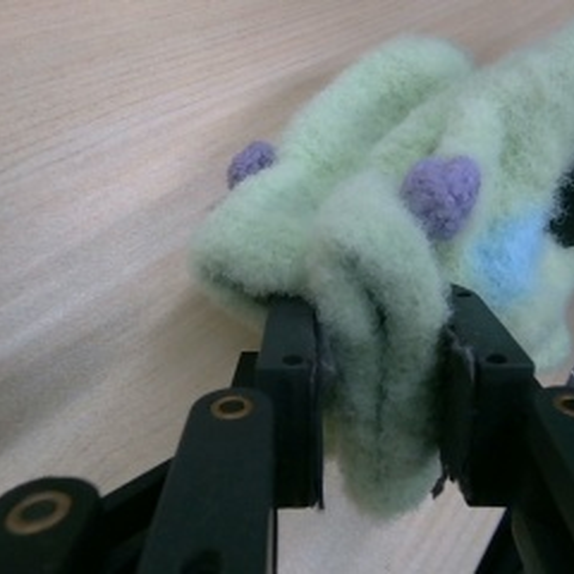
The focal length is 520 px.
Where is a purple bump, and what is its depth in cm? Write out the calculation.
Position in the image: (441, 185)
Opposite edges: (441, 159), (441, 237)
Apparent size = 237 - 159 = 78 px
Real size ≈ 1.3 cm
Distance = focal length · real size / apparent size = 520 · 1.3 / 78 = 8.7 cm
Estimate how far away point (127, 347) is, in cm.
11.0
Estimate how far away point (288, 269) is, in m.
0.090
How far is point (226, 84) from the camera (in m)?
0.153
